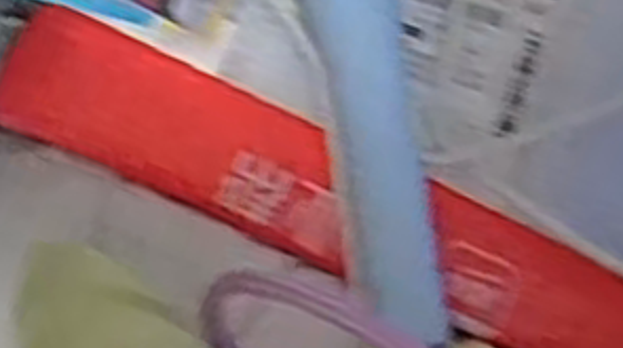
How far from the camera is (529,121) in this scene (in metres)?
0.61

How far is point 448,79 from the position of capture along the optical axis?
617mm

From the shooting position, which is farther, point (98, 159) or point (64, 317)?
point (98, 159)

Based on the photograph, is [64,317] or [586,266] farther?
[586,266]

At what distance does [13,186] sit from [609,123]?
25.9 centimetres

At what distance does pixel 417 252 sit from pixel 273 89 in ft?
0.31

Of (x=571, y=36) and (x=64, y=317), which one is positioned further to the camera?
(x=571, y=36)

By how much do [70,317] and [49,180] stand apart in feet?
0.41

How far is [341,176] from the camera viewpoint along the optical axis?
606 millimetres

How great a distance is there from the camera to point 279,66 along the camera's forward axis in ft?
2.00

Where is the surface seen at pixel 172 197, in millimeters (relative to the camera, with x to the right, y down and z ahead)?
(-61, 10, 608)

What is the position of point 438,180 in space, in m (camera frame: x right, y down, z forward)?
(0.055, 0.003, 0.602)

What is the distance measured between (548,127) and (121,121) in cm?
18.6

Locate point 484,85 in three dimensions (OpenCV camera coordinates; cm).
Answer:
(7.6, -3.9, 61.8)

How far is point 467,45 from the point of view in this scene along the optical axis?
0.62 metres

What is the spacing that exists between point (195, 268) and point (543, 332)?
151 millimetres

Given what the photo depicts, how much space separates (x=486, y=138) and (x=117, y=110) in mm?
163

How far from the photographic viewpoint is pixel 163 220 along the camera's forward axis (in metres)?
0.60

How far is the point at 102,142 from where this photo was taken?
61.0cm

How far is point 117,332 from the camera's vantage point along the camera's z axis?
50.2cm

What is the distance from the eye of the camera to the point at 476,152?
1.988ft
